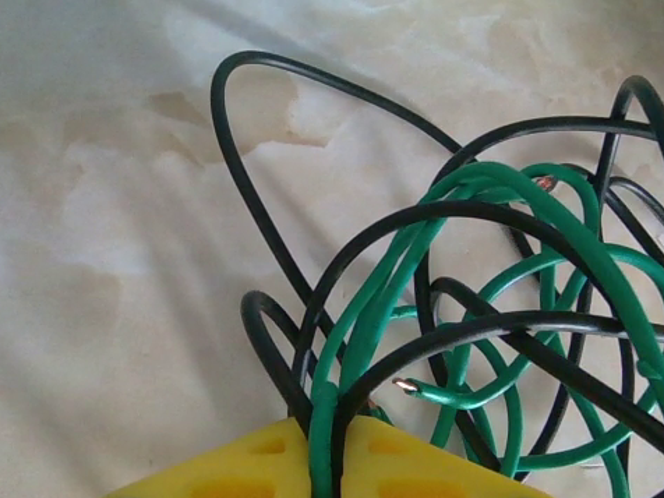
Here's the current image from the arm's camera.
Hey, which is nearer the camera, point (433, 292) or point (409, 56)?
point (433, 292)

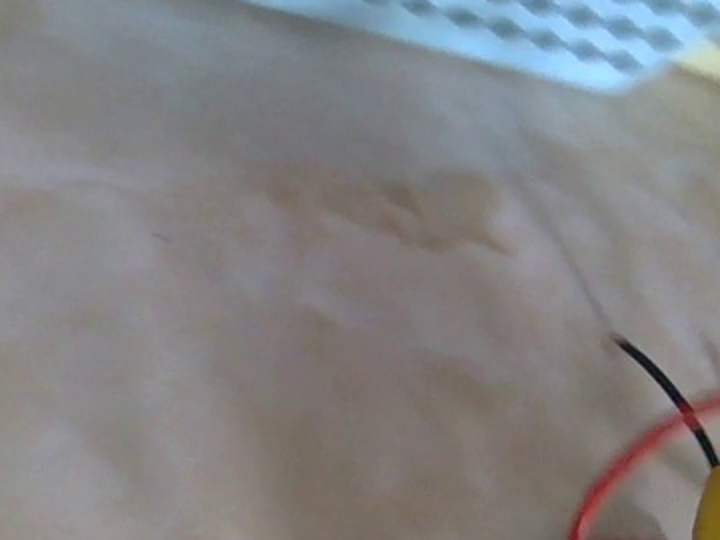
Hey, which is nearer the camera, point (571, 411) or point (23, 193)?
point (23, 193)

